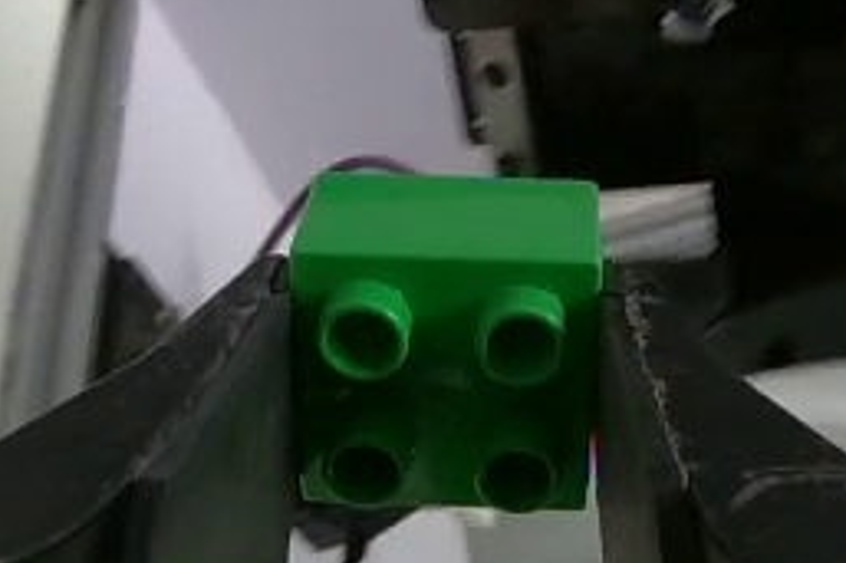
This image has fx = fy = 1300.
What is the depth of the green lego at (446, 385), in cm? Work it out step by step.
Real size ≈ 3.5 cm
Edges: (446, 176), (446, 505)
Apparent size = 505 - 176 = 329 px
Depth = focal length · real size / apparent size = 1300 · 3.5 / 329 = 13.8 cm
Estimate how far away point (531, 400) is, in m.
0.133
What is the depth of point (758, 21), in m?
0.253
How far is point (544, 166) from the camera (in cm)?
27.1
